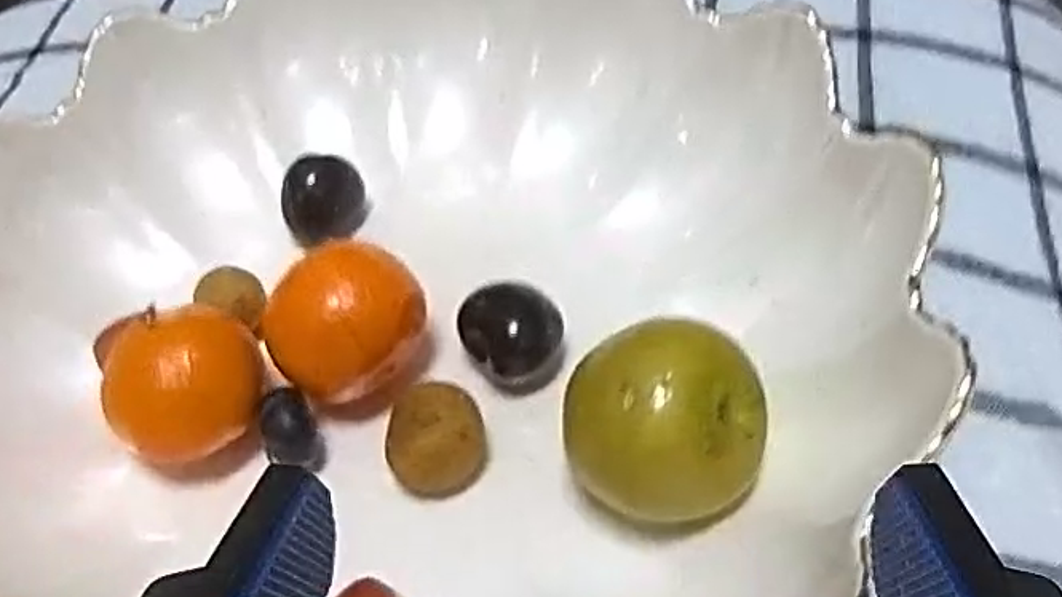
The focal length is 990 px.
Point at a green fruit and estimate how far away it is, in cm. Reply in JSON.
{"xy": [663, 411], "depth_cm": 21.1}
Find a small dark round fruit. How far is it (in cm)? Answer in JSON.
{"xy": [511, 332], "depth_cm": 25.5}
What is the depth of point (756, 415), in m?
0.221
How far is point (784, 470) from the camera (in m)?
0.228
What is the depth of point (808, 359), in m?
0.247
